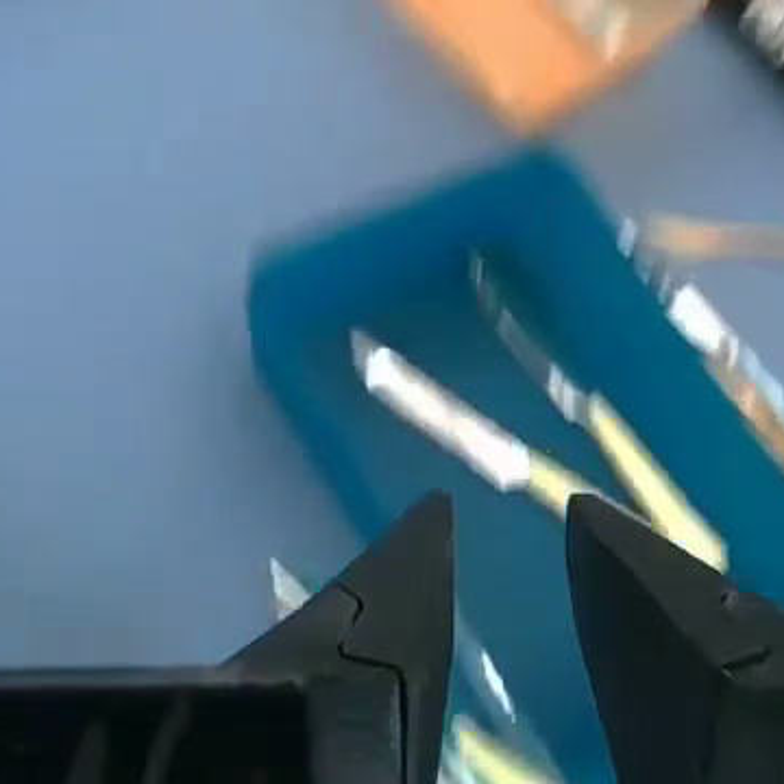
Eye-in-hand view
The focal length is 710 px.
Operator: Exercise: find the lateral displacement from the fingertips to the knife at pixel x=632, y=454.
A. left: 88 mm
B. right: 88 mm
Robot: B.
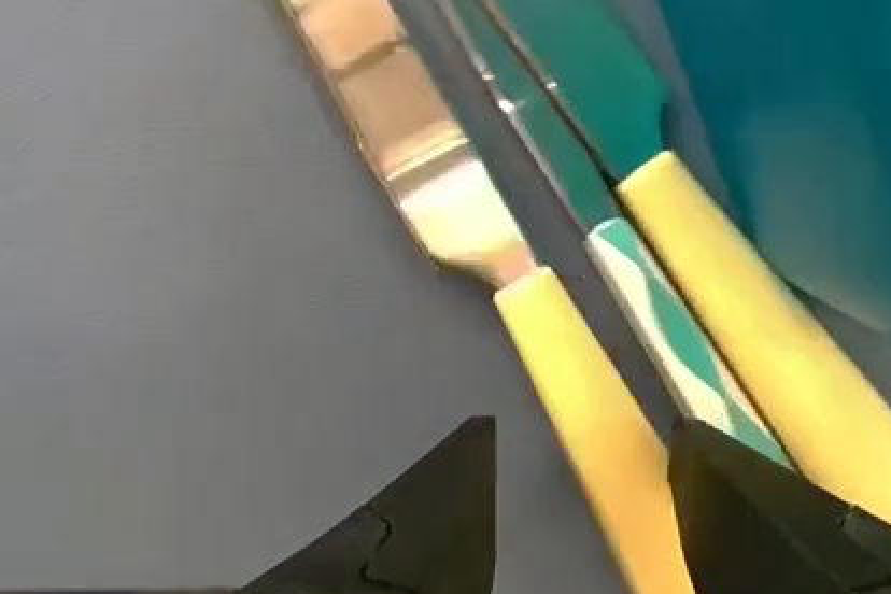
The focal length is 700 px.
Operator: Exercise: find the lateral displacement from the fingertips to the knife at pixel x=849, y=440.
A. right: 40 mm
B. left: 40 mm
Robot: A.
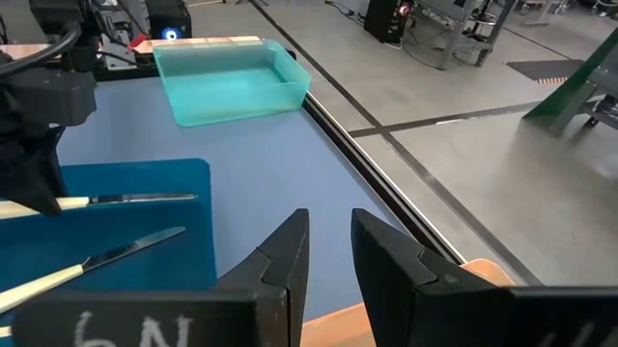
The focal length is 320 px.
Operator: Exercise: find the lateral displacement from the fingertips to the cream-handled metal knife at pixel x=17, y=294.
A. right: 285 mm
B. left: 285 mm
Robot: B.
